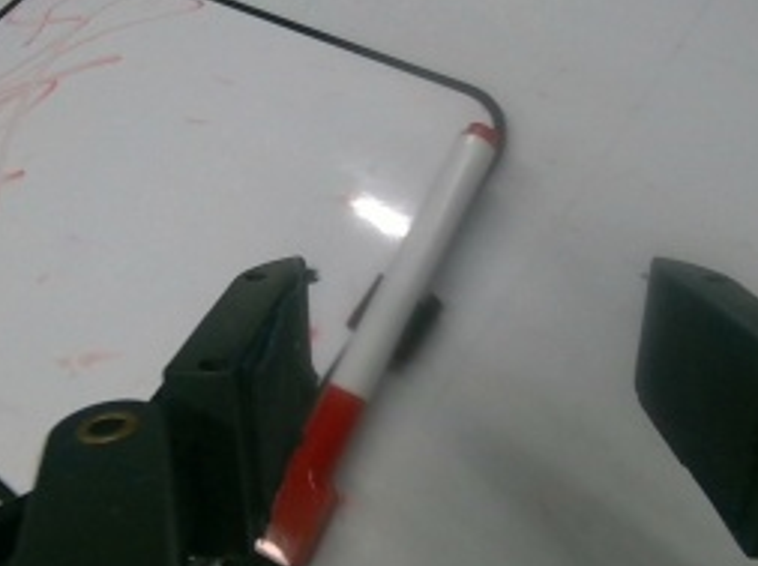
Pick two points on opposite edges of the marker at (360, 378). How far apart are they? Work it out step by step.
Physical size ≈ 12.3 cm
Opposite edges: (276, 561), (478, 123)
Apparent size = √((478 - 276)² + (561 - 123)²) = 482 px
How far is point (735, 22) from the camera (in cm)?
19.5
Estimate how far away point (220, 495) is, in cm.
7.6
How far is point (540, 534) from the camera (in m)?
0.138
